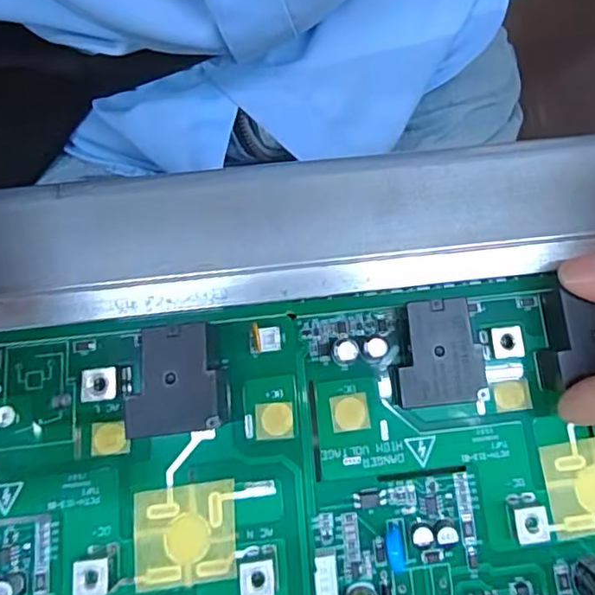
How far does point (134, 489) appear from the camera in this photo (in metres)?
0.201

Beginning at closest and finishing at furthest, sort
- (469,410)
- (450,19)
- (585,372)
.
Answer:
1. (585,372)
2. (469,410)
3. (450,19)

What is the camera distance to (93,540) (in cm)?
20.0

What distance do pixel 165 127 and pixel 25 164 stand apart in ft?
0.375

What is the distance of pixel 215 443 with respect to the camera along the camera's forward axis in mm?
200

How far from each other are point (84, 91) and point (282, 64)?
120 mm

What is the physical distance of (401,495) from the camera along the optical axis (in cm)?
19.3

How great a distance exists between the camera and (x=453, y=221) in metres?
0.189

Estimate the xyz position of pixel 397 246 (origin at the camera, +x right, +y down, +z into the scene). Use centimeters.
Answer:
(3.4, -1.7, 18.9)

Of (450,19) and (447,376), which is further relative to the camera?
(450,19)

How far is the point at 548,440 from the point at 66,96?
1.000ft

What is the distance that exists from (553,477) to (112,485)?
0.462ft

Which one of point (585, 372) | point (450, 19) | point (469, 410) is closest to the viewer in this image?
point (585, 372)

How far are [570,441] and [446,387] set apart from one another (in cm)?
5.2

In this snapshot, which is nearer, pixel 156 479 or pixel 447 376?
pixel 447 376

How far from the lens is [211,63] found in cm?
30.0

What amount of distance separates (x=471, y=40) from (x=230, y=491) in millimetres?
294

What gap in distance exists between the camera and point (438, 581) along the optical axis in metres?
0.190

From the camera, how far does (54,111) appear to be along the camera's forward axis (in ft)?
1.120

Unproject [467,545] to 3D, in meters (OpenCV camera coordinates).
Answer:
(0.055, 0.077, 0.190)

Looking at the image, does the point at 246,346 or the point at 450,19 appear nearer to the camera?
the point at 246,346

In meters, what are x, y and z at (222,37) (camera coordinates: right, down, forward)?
(-0.030, -0.105, 0.223)

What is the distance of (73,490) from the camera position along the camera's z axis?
0.661ft
